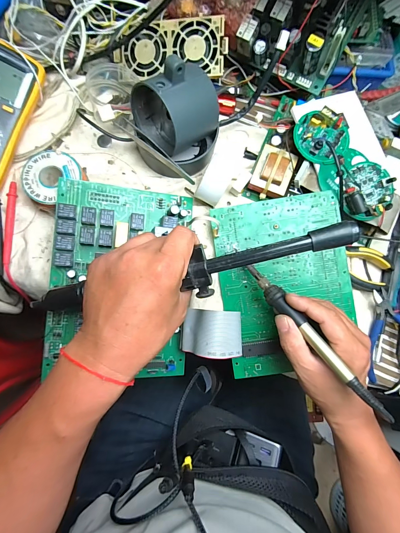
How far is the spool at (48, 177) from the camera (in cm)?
33.2
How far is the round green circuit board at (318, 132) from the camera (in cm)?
34.3
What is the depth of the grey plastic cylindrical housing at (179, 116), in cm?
31.9
